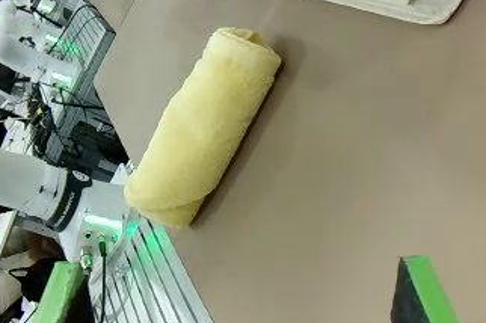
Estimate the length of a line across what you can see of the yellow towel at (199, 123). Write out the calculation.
Real span ≈ 8.1 cm
Opposite edges: (168, 106), (237, 144)
Apparent span = √((237 - 168)² + (144 - 106)²) = 79 px
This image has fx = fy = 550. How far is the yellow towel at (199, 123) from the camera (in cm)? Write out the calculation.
Distance from the camera = focal length × real span / apparent span = 550 × 8.1 / 79 = 56.4 cm
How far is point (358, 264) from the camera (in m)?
0.382
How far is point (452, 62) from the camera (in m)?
0.383
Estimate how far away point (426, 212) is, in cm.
35.2
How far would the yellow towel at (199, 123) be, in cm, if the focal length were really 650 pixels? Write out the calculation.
Distance from the camera = focal length × real span / apparent span = 650 × 8.1 / 79 = 66.6 cm
